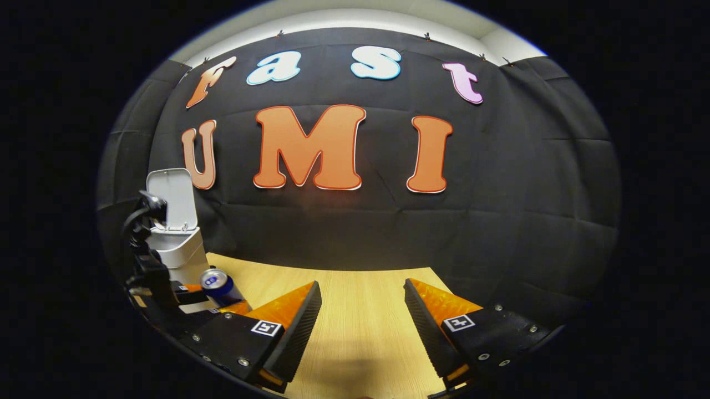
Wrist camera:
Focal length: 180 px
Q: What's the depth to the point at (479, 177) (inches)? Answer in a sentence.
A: Relative to the camera, the point at (479, 177) sits at a depth of 22.2 inches.
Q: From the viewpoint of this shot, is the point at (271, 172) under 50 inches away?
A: yes
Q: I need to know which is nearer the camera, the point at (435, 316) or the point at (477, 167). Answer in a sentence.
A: In the comparison between the point at (435, 316) and the point at (477, 167), the closer to the camera is the point at (435, 316).
